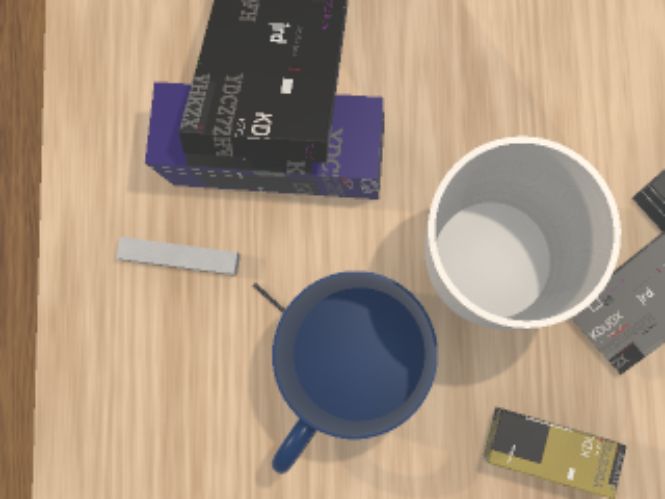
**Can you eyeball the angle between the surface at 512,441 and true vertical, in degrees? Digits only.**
90

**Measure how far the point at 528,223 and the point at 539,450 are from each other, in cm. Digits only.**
12

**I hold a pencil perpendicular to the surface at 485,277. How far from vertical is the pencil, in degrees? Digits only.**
0

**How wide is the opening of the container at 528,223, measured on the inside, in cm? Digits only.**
7

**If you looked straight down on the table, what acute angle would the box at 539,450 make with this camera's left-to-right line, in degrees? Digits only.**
16

